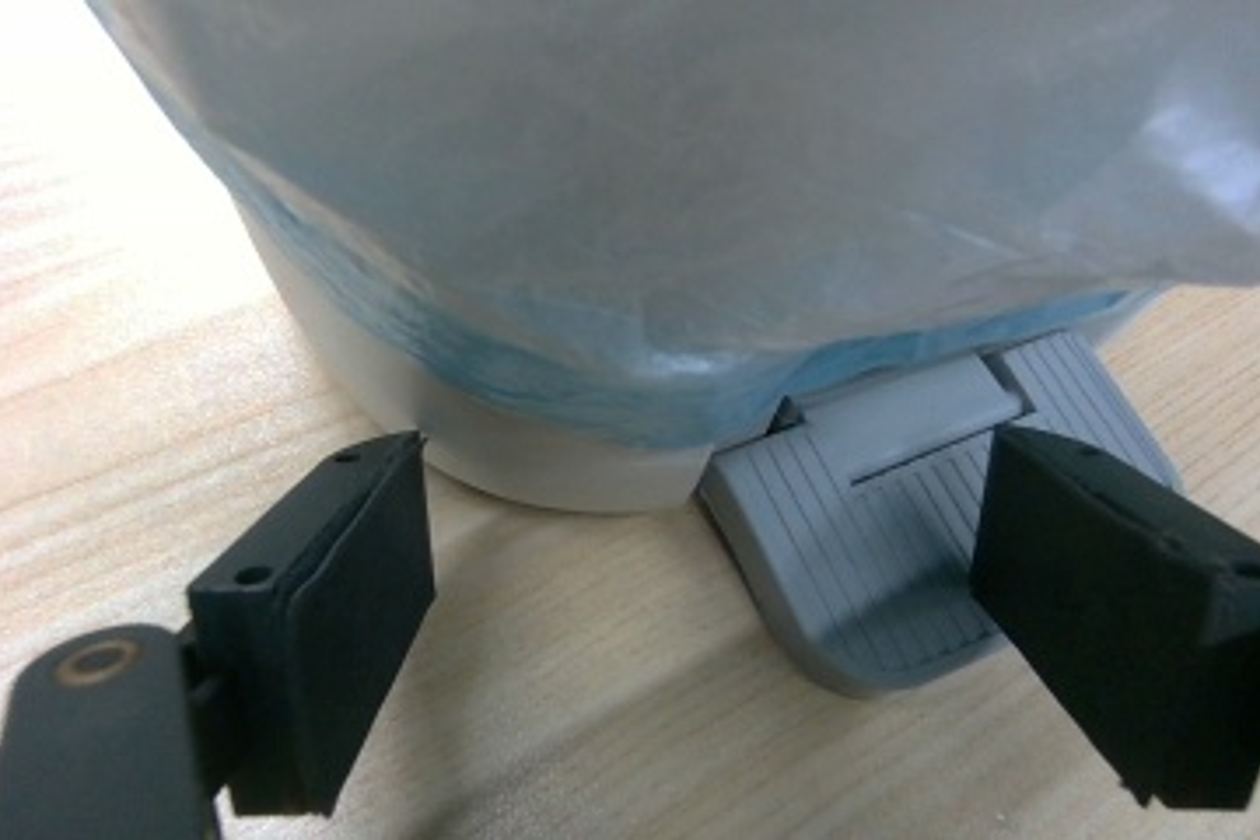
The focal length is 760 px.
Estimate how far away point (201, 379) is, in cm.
12.5
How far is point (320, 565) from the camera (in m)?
0.063
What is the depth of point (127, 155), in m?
0.151
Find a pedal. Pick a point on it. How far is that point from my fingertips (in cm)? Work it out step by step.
Where the fingertips would meet: at (709, 470), depth ≈ 11.4 cm
Pedal: at (883, 561), depth ≈ 10.7 cm
Forward = object depth - fingertip depth = 10.7 - 11.4 = -0.7 cm
Right of the fingertips ≈ 2.4 cm
Down from the fingertips ≈ 1.2 cm
Distance = sqrt(forward^2 + right^2 + down^2) = sqrt((-0.7)^2 + 2.4^2 + 1.2^2) = 2.8 cm
